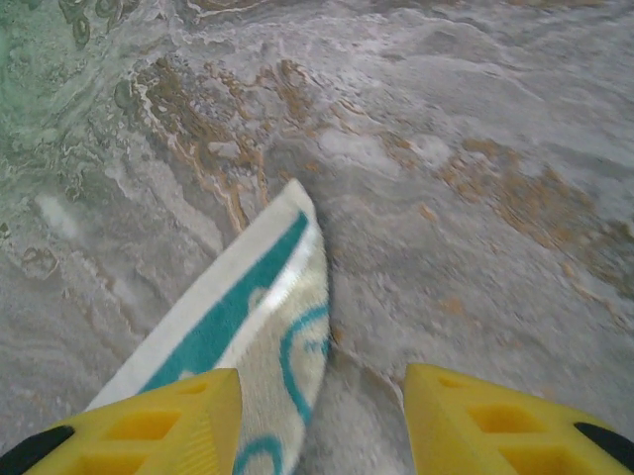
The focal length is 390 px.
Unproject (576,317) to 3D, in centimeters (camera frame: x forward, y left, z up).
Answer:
(14.6, -9.8, -3.0)

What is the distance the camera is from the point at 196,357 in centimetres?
17.0

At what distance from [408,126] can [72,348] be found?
0.628 feet

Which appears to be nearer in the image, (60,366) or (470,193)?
(470,193)

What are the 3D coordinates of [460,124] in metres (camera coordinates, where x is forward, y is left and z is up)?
(0.161, -0.059, 0.048)

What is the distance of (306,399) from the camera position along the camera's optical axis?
15.8 cm

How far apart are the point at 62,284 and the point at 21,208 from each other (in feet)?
0.163

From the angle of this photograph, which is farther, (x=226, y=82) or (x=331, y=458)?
(x=226, y=82)

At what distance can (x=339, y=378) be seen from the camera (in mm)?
161

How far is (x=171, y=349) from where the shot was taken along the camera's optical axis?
175 mm

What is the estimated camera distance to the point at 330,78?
0.175 metres

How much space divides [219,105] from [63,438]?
15.7cm

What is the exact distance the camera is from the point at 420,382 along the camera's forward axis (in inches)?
3.14

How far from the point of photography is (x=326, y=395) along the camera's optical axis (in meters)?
0.162

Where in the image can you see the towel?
[268, 317]

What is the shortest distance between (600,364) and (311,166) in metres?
0.137

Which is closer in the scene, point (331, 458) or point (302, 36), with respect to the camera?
point (331, 458)

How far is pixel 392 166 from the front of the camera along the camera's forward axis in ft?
0.543
